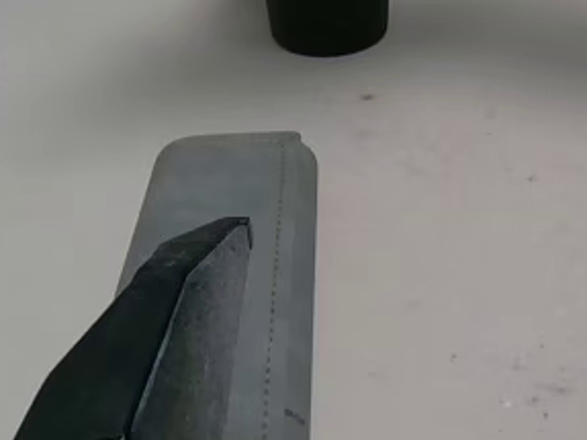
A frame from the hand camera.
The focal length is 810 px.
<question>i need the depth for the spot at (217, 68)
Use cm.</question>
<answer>I'd estimate 39.2 centimeters.</answer>
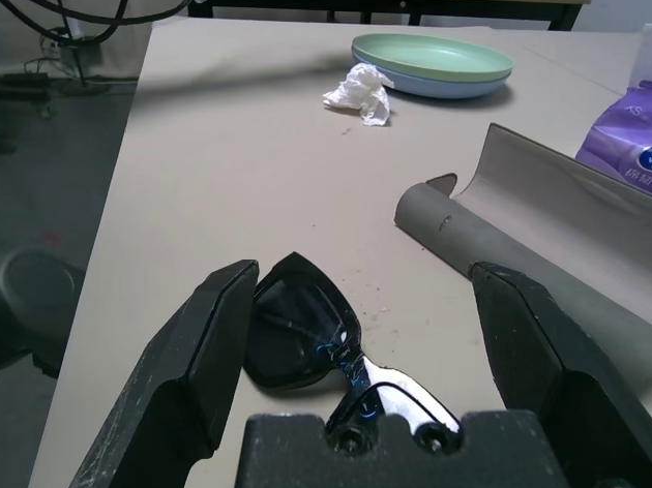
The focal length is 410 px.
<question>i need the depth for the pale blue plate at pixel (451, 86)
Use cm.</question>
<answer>I'd estimate 41.8 centimeters.</answer>
